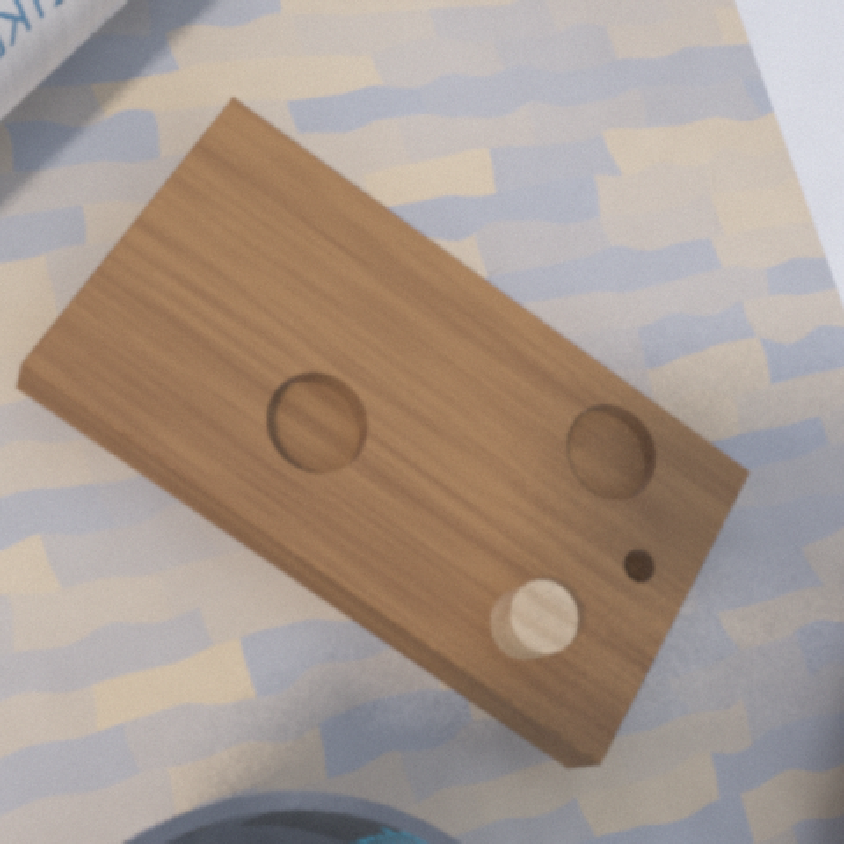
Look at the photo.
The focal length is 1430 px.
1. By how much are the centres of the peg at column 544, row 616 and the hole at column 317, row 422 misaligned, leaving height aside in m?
0.051m
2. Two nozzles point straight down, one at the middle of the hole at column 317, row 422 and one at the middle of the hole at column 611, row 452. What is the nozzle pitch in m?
0.057m
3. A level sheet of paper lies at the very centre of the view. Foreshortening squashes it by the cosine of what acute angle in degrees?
25 deg
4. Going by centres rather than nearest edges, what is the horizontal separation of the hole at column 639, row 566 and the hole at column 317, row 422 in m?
0.065m
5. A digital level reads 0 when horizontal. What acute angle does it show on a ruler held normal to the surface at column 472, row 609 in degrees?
90 deg
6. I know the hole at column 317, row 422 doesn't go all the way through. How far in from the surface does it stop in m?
0.006m
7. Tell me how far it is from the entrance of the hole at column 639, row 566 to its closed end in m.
0.008m
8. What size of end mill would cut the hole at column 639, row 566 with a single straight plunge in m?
0.006m
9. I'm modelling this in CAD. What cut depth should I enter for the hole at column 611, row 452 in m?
0.005m
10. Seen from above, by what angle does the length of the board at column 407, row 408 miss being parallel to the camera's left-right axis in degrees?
31 deg
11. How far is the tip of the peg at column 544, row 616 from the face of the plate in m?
0.009m
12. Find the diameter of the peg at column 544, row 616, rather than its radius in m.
0.013m
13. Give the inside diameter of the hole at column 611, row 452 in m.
0.019m
